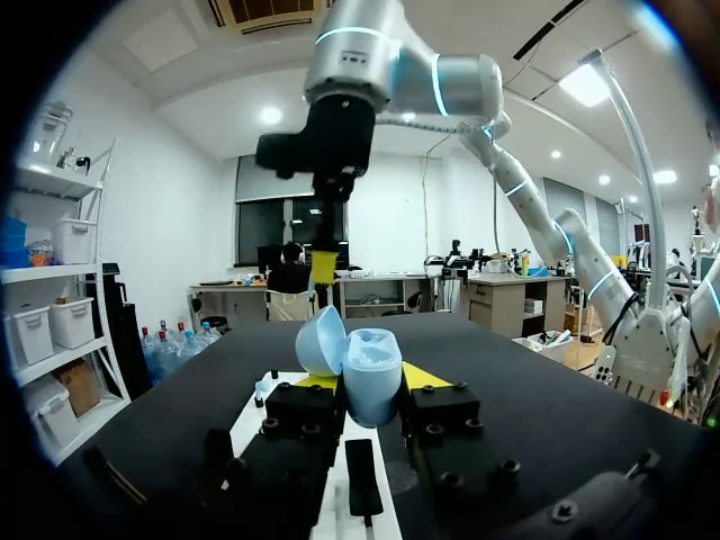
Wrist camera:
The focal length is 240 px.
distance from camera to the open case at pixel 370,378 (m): 0.09
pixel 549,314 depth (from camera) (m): 1.65
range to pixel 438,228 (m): 2.83
